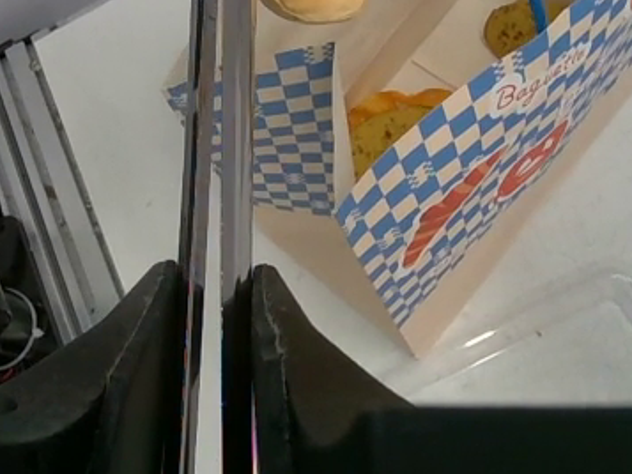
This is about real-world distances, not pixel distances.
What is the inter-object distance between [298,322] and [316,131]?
9.29 inches

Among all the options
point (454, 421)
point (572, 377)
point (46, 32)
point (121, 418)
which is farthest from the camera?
point (46, 32)

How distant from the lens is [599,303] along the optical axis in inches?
19.61

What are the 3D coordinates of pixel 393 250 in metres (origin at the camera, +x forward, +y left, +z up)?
(0.312, -0.034, -0.006)

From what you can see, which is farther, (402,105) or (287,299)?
(402,105)

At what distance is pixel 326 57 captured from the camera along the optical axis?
0.279m

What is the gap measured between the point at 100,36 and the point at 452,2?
1.050 ft

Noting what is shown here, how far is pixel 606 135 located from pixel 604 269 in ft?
0.336

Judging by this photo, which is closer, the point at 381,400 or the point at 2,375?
the point at 381,400

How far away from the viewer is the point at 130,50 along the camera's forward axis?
619 mm

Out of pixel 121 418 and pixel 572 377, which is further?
pixel 572 377

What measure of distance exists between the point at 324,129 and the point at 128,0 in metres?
0.396

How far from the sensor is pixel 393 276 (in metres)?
0.337

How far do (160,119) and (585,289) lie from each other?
362mm

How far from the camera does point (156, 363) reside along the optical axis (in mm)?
97

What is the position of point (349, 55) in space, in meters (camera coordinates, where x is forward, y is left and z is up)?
(0.477, -0.023, 0.125)

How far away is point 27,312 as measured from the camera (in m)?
0.531

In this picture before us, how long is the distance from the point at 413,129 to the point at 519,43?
1.028ft

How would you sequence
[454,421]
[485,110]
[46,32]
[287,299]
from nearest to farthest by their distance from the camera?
[454,421]
[287,299]
[485,110]
[46,32]

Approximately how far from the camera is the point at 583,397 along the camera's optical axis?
0.483 metres

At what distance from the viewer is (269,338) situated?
0.328 ft

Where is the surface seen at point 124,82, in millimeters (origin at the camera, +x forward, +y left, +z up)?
(610, 174, 141)

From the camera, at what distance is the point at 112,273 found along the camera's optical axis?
56.5 cm
